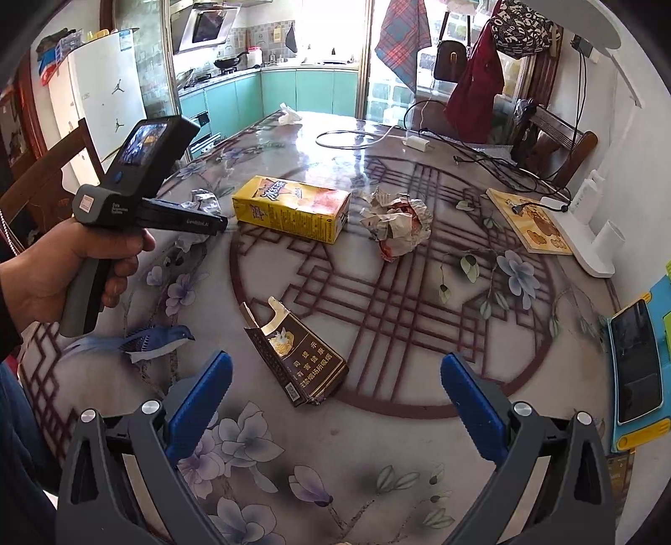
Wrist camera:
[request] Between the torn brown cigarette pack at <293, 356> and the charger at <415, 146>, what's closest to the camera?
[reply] the torn brown cigarette pack
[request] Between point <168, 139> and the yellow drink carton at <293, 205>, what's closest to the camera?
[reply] point <168, 139>
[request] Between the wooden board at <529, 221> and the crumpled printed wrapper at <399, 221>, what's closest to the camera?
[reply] the crumpled printed wrapper
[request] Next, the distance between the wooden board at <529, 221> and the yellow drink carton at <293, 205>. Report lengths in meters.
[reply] 0.378 m
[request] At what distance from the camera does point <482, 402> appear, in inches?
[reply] 2.8 in
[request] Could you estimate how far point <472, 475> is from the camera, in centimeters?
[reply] 14.0 cm
